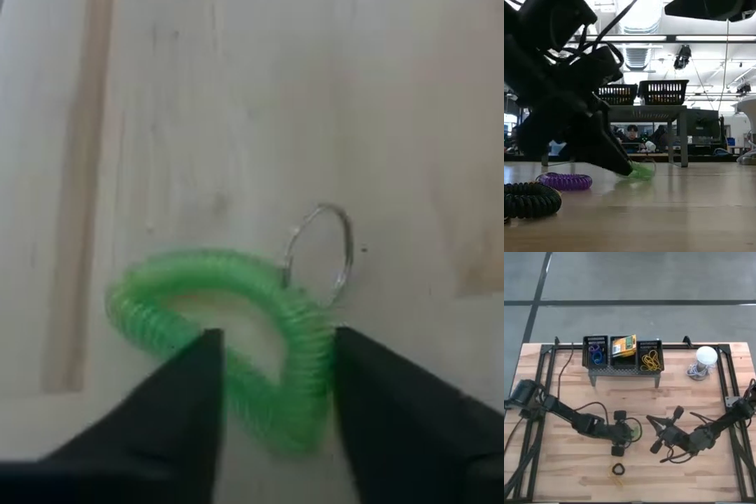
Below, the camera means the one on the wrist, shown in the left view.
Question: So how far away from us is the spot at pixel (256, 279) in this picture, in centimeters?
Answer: ~12.5 cm

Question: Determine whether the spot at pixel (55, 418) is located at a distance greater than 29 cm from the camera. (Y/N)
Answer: N

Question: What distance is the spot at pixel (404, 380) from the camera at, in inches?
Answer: ~3.2 in

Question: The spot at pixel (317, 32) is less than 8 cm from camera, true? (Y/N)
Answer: N

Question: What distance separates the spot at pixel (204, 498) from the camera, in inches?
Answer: ~3.1 in

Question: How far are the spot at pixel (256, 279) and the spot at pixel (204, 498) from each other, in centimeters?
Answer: ~5.6 cm

